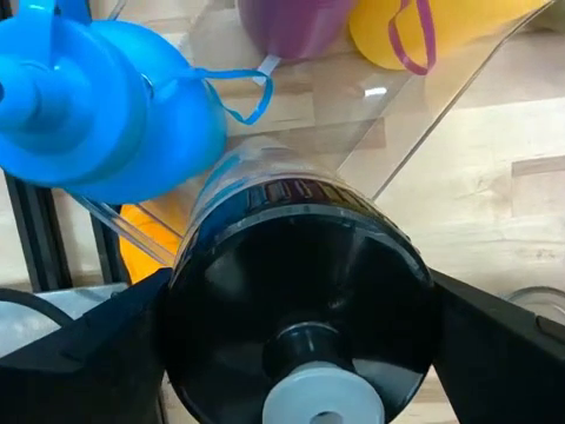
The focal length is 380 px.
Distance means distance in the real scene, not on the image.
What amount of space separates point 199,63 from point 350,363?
9.95 inches

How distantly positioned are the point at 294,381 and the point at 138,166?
0.296 ft

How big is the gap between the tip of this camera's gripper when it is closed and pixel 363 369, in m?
0.031

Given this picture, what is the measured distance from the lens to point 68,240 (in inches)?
11.36

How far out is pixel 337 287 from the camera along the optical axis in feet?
0.265

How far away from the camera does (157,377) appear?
8.6 cm

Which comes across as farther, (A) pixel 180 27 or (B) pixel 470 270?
(B) pixel 470 270

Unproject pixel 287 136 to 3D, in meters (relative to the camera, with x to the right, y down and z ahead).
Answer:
(0.004, -0.057, 0.287)

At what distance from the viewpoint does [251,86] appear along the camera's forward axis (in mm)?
279

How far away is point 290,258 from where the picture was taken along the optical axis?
7.9 cm

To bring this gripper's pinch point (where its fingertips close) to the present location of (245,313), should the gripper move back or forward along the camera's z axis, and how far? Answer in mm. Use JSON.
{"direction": "back", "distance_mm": 30}

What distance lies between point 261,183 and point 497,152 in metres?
0.264

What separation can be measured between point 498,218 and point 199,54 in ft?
0.861

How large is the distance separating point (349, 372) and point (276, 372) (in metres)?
0.015

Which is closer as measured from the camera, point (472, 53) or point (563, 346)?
point (563, 346)

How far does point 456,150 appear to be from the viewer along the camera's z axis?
297 mm

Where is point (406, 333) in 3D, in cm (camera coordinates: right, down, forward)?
(2.8, 2.8, 8.7)

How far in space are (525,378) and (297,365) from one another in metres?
0.040

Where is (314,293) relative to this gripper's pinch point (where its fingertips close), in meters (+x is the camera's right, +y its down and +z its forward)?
(0.002, -0.003, -0.029)

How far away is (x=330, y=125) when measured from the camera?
28.8 centimetres

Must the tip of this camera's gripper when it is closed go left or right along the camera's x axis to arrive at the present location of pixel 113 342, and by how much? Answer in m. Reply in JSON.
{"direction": "left", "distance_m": 0.034}

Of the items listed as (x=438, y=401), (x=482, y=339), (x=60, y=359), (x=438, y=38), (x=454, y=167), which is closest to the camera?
(x=60, y=359)

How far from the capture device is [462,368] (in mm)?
85

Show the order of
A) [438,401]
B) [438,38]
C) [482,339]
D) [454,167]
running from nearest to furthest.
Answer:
[482,339] < [438,38] < [454,167] < [438,401]

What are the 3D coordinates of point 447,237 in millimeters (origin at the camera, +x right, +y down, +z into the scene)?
(131, 20, 309)

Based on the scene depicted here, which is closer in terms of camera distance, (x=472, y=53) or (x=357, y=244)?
(x=357, y=244)

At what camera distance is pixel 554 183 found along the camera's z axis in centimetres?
30.6
